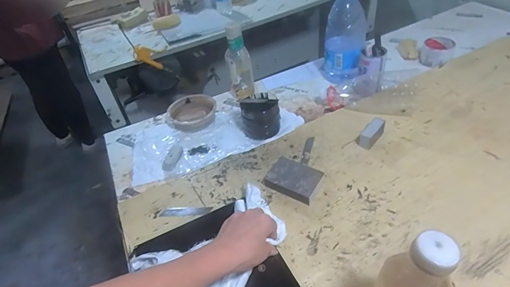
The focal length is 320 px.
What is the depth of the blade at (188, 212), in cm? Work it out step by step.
Opposite edges: (159, 212), (210, 211)
Actual span ≈ 9.9 cm
Span in the image = √((210 - 159)² + (212 - 211)²) = 51 px
Depth = focal length × actual span / span in the image = 320 × 9.9 / 51 = 62.1 cm
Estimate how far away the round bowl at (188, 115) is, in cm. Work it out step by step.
Opposite edges: (166, 112), (215, 112)
Actual span ≈ 13.1 cm
Span in the image = 215 - 166 = 49 px
Depth = focal length × actual span / span in the image = 320 × 13.1 / 49 = 85.6 cm
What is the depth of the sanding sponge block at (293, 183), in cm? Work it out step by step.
Opposite edges: (270, 168), (315, 188)
Actual span ≈ 9.6 cm
Span in the image = √((315 - 270)² + (188 - 168)²) = 49 px
Depth = focal length × actual span / span in the image = 320 × 9.6 / 49 = 62.7 cm
